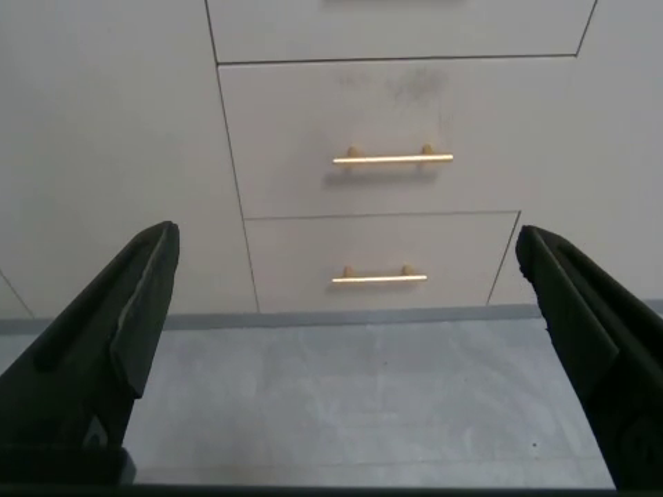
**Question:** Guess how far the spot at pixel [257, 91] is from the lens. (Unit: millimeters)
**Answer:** 498 millimeters from the camera.

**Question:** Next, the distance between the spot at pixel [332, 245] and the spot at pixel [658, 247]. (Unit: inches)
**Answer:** Straight line: 21.1 inches.

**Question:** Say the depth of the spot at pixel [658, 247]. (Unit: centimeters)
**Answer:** Its depth is about 74.6 centimeters.

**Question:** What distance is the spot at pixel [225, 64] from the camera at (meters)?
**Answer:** Roughly 0.477 meters from the viewpoint.

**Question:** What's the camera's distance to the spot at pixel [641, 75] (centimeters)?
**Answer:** Looks like 52.4 centimeters.

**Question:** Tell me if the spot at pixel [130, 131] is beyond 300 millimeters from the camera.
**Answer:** yes

